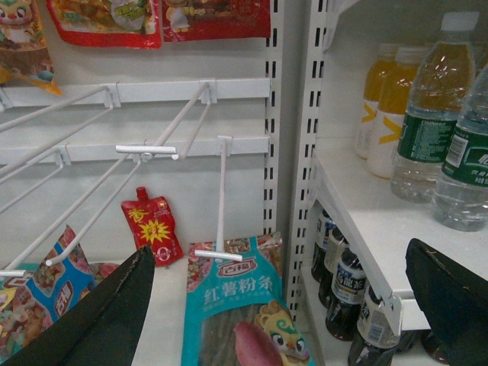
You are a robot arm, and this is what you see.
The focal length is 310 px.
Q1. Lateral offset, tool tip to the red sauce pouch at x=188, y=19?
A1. Close to 4 inches to the left.

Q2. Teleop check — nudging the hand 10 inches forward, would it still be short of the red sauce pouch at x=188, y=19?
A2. yes

